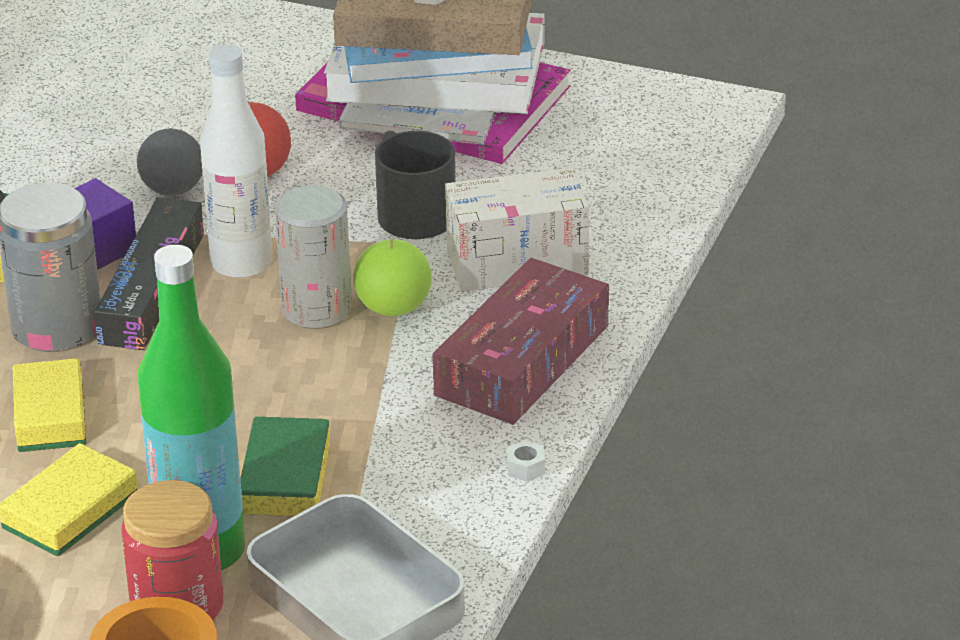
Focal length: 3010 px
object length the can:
13 cm
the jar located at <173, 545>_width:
8 cm
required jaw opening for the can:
7 cm
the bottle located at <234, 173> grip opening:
6 cm
